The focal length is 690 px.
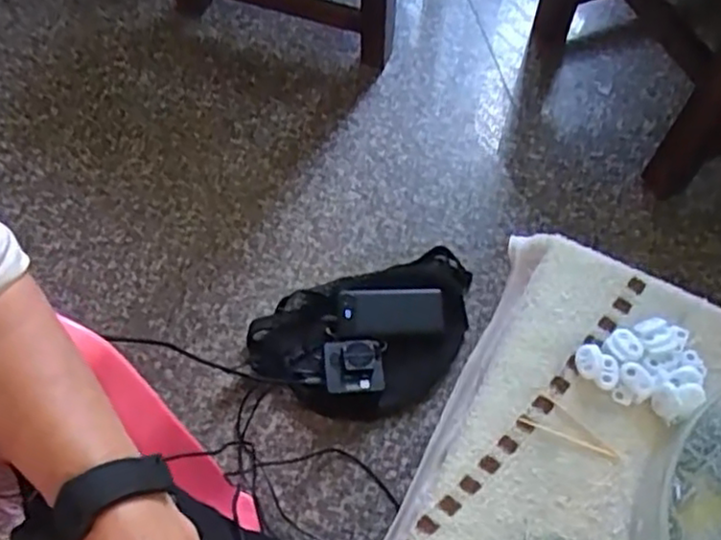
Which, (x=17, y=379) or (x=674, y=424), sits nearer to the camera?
(x=17, y=379)

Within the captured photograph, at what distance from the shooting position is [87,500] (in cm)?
33.3

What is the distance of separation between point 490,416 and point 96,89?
100.1 cm

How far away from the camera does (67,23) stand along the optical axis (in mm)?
1233

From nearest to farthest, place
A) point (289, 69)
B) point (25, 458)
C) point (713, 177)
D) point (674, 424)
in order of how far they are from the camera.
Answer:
1. point (25, 458)
2. point (674, 424)
3. point (713, 177)
4. point (289, 69)

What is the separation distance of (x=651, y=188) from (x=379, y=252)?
446mm

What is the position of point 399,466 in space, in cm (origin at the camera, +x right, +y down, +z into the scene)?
(5.0, 25.5, 88.9)

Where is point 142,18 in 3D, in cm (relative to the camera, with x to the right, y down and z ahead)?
(-39.2, -45.3, 123.5)

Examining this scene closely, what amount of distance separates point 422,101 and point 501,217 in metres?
0.266

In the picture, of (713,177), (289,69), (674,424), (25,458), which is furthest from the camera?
(289,69)

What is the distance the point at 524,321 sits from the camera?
448 mm

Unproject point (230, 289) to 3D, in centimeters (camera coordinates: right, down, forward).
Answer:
(-19.0, 2.9, 100.6)

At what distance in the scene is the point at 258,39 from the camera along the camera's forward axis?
1196 millimetres

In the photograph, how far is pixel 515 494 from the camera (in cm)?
39.7

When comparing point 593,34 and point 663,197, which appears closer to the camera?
point 663,197

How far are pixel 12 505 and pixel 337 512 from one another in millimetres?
498

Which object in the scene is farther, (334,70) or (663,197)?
(334,70)

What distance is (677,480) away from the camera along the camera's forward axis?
1.289ft

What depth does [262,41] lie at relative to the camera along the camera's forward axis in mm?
1198

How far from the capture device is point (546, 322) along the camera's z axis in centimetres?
44.5

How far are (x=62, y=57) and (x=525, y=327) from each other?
3.465ft

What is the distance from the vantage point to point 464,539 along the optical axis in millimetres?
386

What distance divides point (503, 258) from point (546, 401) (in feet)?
2.001
